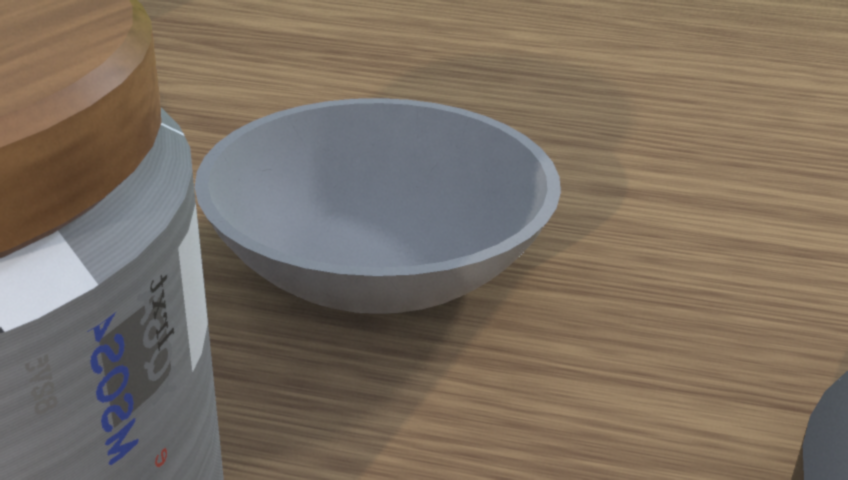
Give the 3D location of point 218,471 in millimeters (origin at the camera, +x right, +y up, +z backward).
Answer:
(-31, -35, -158)

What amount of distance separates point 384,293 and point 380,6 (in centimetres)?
22.1

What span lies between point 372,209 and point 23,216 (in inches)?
6.50

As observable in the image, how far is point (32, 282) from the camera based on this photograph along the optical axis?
10.9cm

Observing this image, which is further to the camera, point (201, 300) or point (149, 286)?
point (201, 300)

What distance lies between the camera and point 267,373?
0.218m

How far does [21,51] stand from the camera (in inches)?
4.55

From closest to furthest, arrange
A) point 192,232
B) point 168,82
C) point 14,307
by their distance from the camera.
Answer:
point 14,307 < point 192,232 < point 168,82

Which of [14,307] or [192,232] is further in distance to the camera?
[192,232]

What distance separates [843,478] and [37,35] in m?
0.133

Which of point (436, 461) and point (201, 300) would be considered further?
point (436, 461)

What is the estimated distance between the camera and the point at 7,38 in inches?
4.67

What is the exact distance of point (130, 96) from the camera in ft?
0.384

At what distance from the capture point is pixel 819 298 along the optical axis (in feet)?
0.812

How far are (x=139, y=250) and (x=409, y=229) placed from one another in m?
0.145

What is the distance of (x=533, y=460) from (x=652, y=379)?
37mm

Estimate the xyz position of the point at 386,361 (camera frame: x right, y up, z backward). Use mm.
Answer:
(-8, -26, -223)

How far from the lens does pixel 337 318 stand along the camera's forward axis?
0.235m

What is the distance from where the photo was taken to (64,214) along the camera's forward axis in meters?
0.110

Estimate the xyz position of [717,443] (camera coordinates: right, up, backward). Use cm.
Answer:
(5.7, -4.0, -20.4)

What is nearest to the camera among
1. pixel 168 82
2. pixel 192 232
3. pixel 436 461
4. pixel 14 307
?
pixel 14 307

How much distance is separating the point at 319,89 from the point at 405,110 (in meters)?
0.074

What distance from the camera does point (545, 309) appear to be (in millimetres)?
241
